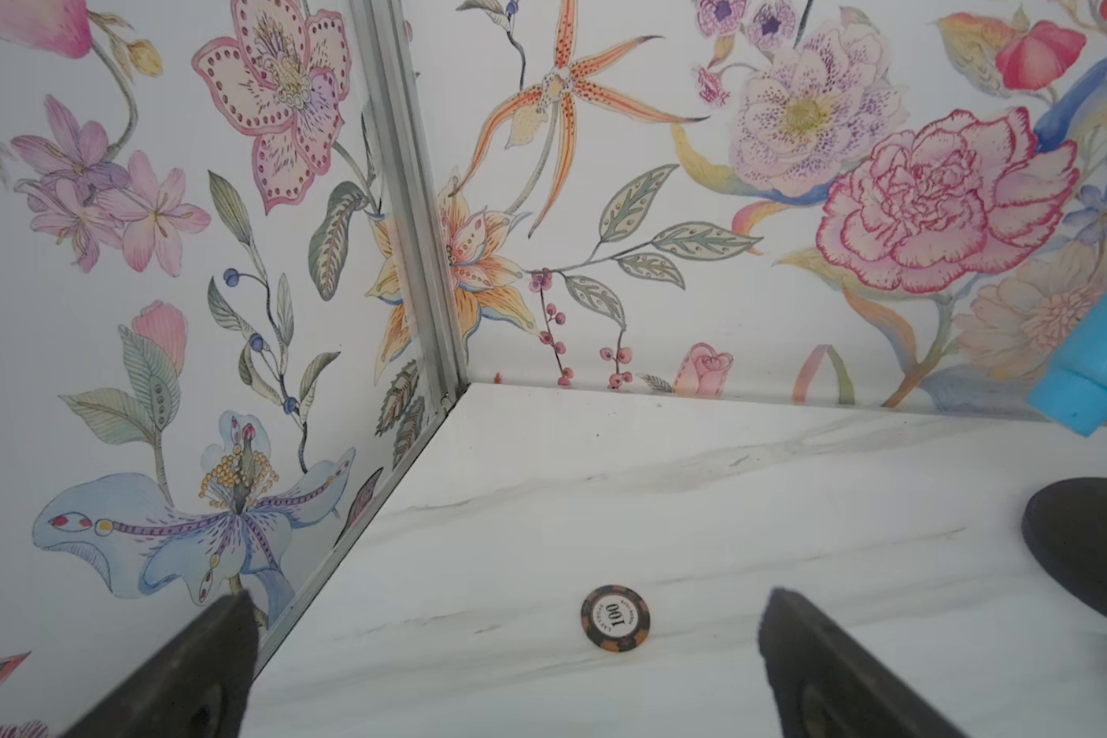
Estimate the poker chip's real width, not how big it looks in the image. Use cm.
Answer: 4.0 cm.
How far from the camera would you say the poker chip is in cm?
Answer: 31.9 cm.
